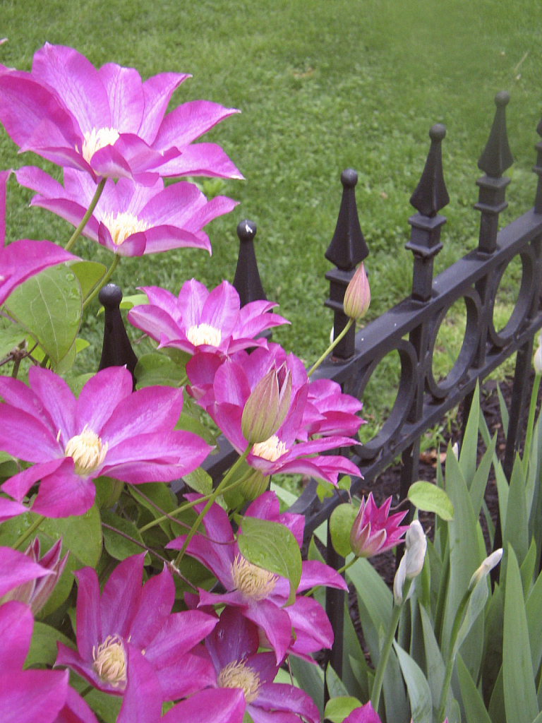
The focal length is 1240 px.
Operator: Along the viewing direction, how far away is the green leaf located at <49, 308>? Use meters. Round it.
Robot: 0.72 meters
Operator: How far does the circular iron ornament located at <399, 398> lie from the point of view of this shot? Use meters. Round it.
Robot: 1.34 meters
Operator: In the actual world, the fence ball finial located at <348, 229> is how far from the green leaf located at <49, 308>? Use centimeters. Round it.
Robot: 49 centimeters
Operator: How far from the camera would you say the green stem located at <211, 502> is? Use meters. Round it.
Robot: 0.74 meters
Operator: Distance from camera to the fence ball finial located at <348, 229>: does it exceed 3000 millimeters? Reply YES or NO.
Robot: NO
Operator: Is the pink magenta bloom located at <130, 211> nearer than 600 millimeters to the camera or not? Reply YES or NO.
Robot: NO
